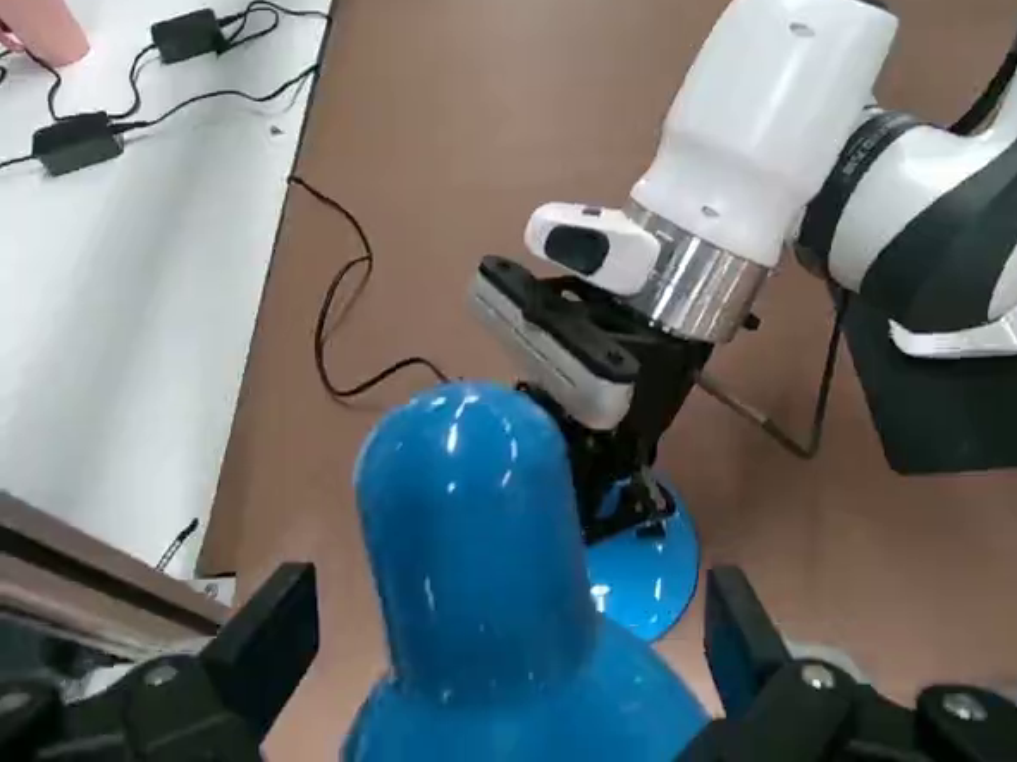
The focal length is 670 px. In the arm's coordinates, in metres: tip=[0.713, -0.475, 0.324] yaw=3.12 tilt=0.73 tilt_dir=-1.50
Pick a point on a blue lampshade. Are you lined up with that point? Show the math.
Blue lampshade: pixel (510, 668)
Going straight down, the gripper lands at: (515, 575)
Offset right in the picture ≈ -0.002 m
Offset up in the picture ≈ -0.019 m
Picture right, in the arm's axes = (cos(yaw), sin(yaw)) = (cos(3.12), sin(3.12)) = (-1.000, 0.022)
Picture up, in the arm's axes = (-sin(yaw), cos(yaw)) = (-0.022, -1.000)
Move = offset right × picture right + offset up × picture up = -0.002 × (-1.000, 0.022) + (-0.019) × (-0.022, -1.000) = (0.002, 0.019) m
New position = tip + move = (0.713, -0.475) + (0.002, 0.019) = (0.715, -0.456) m
Length of the move = √(0.002² + 0.019²) = 0.019 m
Lined up (within 0.02 m)? 0.019 < 0.02, so yes
